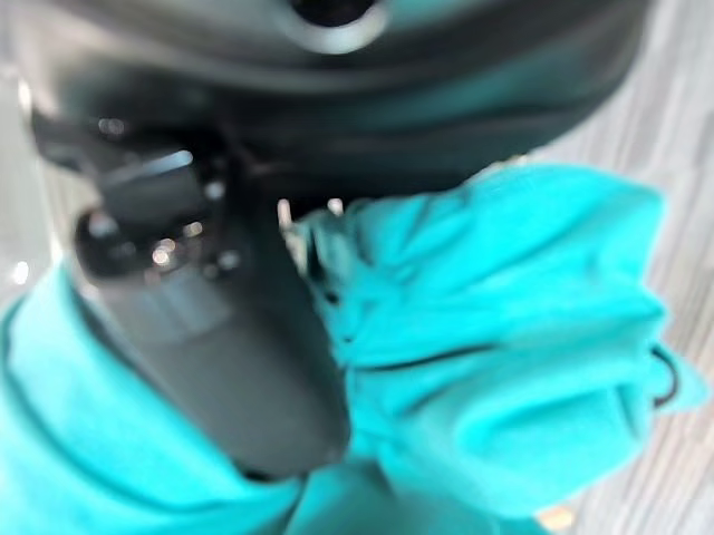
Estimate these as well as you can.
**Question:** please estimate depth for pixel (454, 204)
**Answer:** Somewhere near 0.106 m.

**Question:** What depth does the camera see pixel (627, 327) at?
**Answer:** Depth: 0.112 m.

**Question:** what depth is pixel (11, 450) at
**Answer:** Approximately 0.083 m.

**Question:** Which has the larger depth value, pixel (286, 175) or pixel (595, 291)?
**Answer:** I think pixel (595, 291).

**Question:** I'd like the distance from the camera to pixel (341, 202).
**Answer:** Close to 0.104 m.

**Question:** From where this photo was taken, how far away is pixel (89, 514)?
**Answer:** 0.087 m.

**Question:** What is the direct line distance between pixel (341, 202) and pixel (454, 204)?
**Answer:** approx 0.035 m

